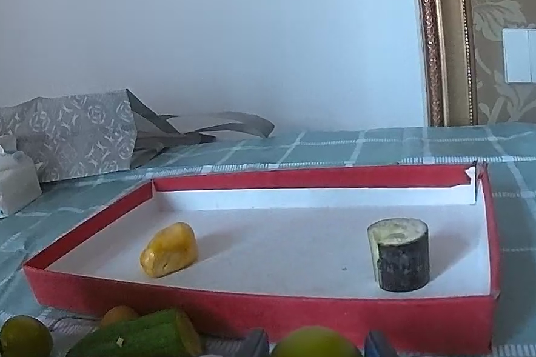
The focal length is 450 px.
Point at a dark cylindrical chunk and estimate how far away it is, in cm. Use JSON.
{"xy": [398, 242], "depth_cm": 25.3}
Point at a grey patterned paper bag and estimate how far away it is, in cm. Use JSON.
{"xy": [78, 136], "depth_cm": 60.1}
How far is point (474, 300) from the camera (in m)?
0.192
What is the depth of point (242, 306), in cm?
22.9
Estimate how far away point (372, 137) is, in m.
0.632
